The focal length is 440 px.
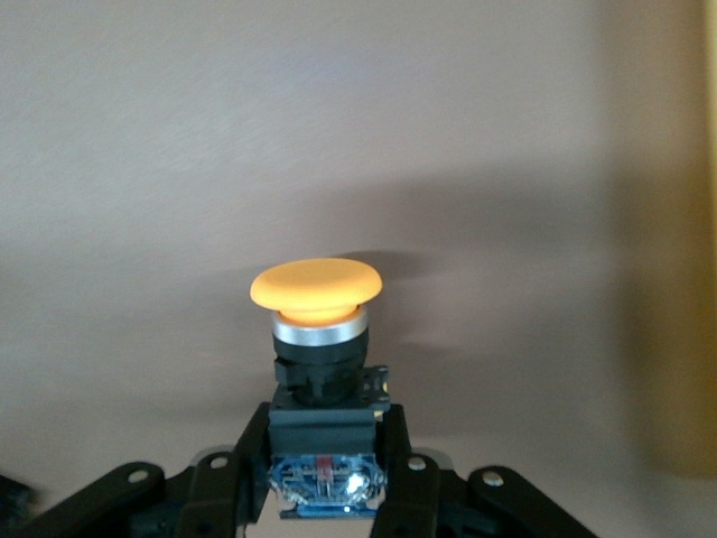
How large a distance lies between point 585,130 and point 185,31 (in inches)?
6.04

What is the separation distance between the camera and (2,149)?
176 mm

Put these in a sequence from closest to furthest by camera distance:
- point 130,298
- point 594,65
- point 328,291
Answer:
point 328,291 < point 594,65 < point 130,298

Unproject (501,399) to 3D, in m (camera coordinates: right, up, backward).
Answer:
(0.060, -0.055, -0.185)

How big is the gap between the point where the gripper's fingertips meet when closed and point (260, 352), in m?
0.047

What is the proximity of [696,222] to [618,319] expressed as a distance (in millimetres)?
45

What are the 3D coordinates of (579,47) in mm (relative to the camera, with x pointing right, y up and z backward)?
(77, 79, -152)

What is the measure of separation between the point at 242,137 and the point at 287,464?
4.71 inches

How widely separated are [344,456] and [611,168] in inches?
5.46

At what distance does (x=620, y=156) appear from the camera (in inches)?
6.22

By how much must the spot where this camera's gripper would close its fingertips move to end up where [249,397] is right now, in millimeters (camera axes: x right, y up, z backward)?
(-39, 3, -29)

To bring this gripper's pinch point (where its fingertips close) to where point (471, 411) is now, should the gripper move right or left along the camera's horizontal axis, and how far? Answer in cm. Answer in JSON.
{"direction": "right", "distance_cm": 5.8}

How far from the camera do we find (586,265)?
0.553 feet

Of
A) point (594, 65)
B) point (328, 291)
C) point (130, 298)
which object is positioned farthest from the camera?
point (130, 298)

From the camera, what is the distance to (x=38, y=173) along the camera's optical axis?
177mm

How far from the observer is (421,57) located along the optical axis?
158 millimetres

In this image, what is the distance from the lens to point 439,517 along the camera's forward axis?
0.342 feet

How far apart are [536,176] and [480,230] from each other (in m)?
0.029

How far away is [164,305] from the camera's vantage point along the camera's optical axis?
0.610ft

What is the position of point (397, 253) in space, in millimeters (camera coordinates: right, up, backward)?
(14, 7, -174)

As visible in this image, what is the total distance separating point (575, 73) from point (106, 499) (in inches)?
7.57

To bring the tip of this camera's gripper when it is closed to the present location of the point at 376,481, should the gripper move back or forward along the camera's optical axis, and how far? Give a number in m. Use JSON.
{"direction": "back", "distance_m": 0.031}

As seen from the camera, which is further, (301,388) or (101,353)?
(101,353)

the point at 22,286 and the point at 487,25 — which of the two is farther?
the point at 22,286

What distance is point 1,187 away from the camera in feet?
0.590

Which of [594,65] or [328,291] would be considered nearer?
[328,291]

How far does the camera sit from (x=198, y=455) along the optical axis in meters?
0.196
